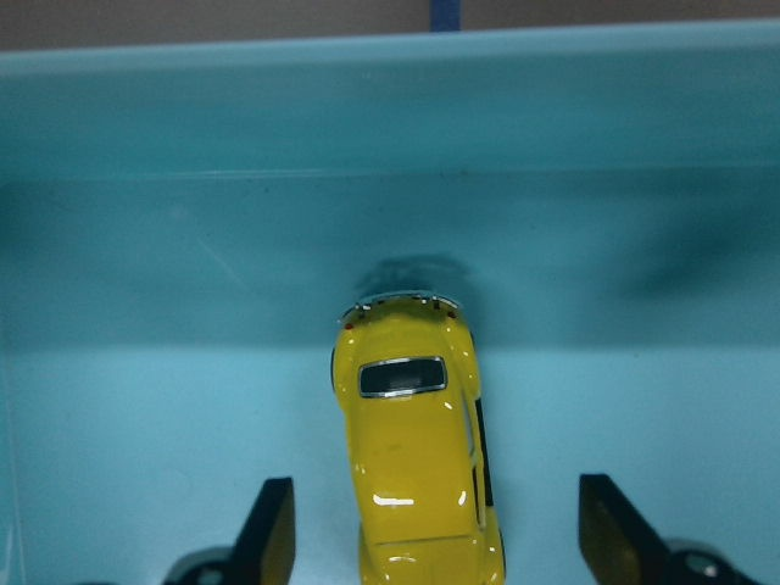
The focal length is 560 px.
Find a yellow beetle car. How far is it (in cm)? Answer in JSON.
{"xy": [405, 372], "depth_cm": 16.6}
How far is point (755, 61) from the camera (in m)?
0.096
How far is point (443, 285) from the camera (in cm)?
19.5
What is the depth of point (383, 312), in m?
0.176
